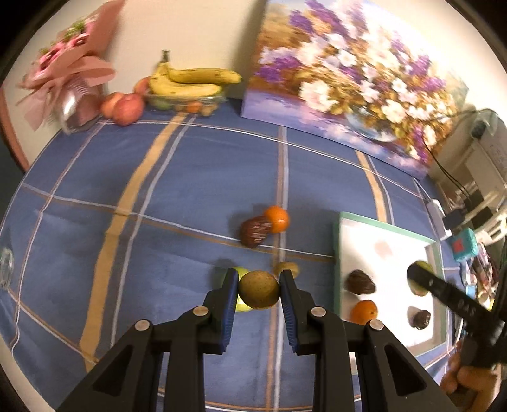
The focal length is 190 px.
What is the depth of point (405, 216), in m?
0.341
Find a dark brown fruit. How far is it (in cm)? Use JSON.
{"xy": [358, 282], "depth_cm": 22.1}
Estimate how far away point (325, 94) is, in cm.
33.3
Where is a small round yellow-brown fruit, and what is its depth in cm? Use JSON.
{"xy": [257, 288], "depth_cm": 10.9}
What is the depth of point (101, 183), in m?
0.241
